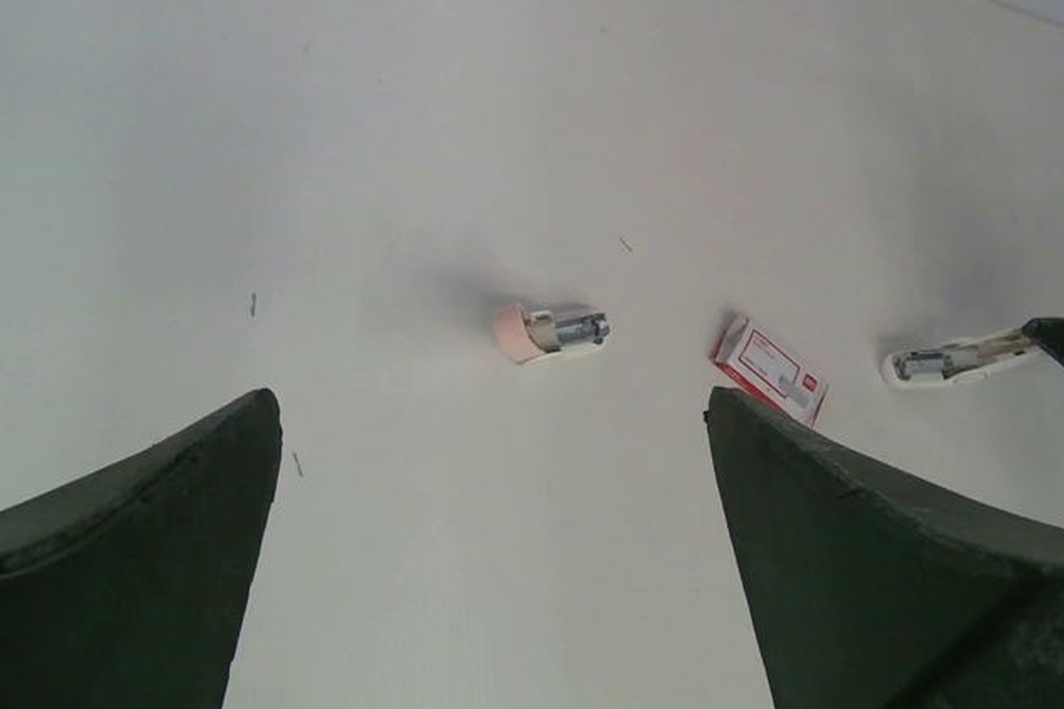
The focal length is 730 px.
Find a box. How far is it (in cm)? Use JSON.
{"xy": [758, 362], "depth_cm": 46.7}
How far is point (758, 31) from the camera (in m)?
0.59
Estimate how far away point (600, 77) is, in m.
0.52
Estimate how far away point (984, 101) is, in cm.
67.9
